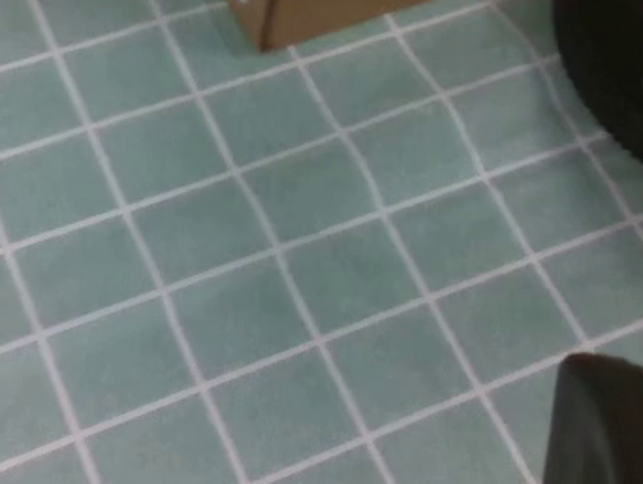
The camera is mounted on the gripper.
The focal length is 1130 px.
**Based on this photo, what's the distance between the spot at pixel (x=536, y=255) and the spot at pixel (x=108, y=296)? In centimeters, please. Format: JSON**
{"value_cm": 16.3}

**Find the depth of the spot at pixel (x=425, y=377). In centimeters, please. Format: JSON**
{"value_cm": 41.5}

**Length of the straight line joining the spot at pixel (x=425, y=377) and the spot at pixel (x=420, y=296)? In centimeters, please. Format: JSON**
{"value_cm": 3.1}

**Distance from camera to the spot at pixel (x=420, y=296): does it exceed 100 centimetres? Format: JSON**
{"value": false}

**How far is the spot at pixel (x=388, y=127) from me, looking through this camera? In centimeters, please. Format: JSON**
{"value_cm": 45.9}

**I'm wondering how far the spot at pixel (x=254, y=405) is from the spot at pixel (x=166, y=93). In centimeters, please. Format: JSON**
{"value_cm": 13.3}

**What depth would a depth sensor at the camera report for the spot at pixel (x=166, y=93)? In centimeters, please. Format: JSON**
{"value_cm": 45.0}

